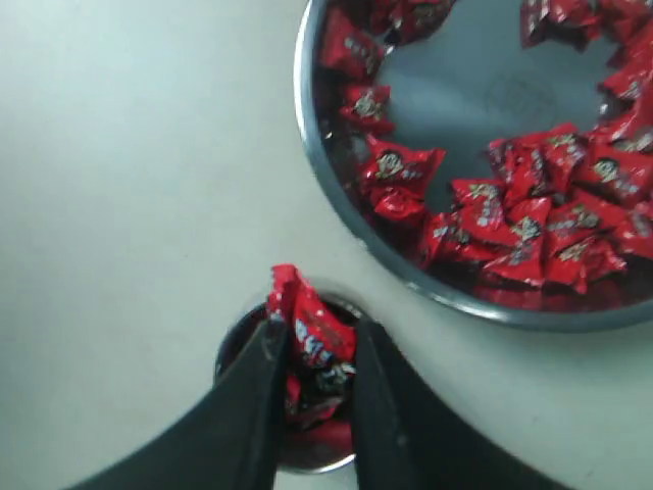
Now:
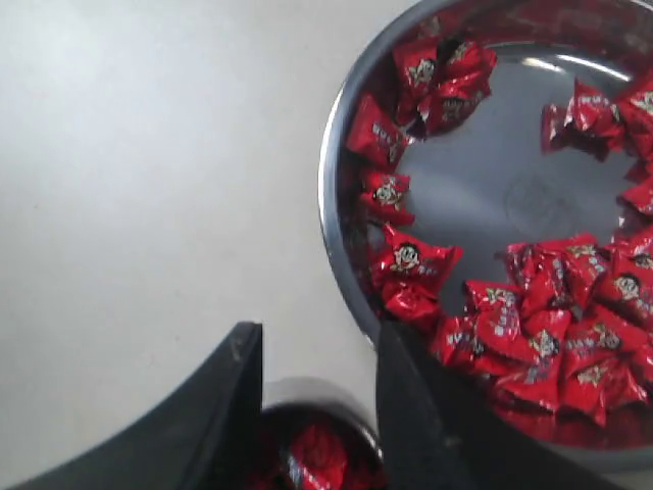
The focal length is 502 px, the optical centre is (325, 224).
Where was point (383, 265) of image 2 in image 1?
[369, 174]
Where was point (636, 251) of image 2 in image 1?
[614, 136]
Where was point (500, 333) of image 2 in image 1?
[484, 223]
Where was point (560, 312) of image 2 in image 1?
[541, 200]
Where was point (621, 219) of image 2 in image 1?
[604, 106]
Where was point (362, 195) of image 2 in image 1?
[342, 110]
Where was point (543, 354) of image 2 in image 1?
[525, 238]
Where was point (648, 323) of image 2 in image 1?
[627, 201]
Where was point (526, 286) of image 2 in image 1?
[508, 179]
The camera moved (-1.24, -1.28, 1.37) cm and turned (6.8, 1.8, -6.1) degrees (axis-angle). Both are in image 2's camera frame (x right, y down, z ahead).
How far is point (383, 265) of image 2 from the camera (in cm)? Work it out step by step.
Same point in image 1: (369, 174)
Lens distortion: small
With the camera's turn undone = (369, 174) rotated by (-6.8, -1.8, 6.1) degrees = (355, 238)
Disparity in x = 355 - 383 = -28 px
Pixels from centre = 355 - 325 = 30 px
Depth = (focal length * move right - pixels from centre * move ahead) / disparity = (502 * (-1.24) - 30 * 1.37) / (-28) = (-622.48 - 41.1) / (-28) = -663.58 / (-28) = 23.7 cm
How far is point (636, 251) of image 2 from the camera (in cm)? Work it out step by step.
Same point in image 1: (614, 136)
Lens distortion: small
With the camera's turn undone = (614, 136) rotated by (-6.8, -1.8, 6.1) degrees = (595, 227)
Disparity in x = 595 - 636 = -41 px
Pixels from centre = 595 - 325 = 270 px
Depth = (focal length * move right - pixels from centre * move ahead) / disparity = (502 * (-1.24) - 270 * 1.37) / (-41) = (-622.48 - 369.9) / (-41) = -992.38 / (-41) = 24.2 cm
